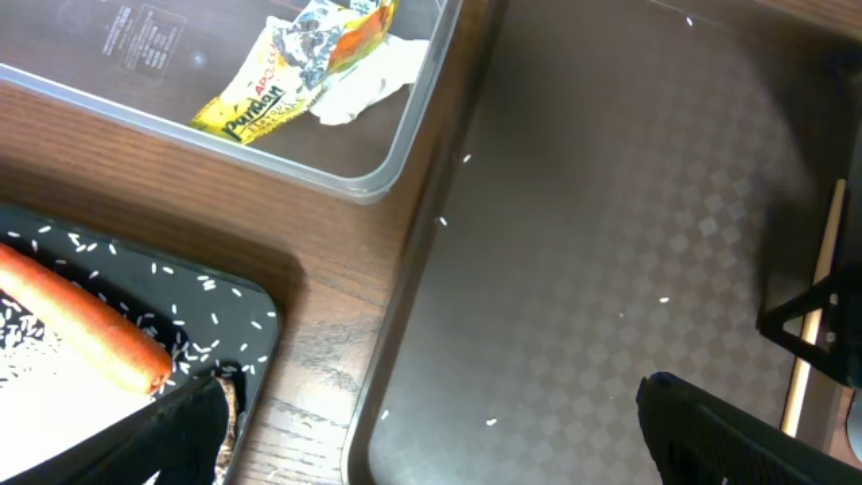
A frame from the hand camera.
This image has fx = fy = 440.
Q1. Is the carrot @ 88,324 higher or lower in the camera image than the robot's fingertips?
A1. In the camera image, the carrot @ 88,324 appears higher than the robot's fingertips.

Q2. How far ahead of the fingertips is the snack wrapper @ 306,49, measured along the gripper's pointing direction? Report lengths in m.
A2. 0.208 meters.

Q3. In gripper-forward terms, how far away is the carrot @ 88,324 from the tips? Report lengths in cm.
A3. 12.9 centimeters or so.

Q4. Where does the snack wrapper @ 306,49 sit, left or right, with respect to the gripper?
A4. My answer: left.

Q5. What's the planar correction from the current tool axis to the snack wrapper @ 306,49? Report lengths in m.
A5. Go 0.075 meters to the left and 0.062 meters up.

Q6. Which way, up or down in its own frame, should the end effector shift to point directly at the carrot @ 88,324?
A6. To aim directly at the carrot @ 88,324, the end effector must shift, in its own frame, down.

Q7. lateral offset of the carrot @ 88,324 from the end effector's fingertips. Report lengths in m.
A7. It's 0.196 meters to the left.

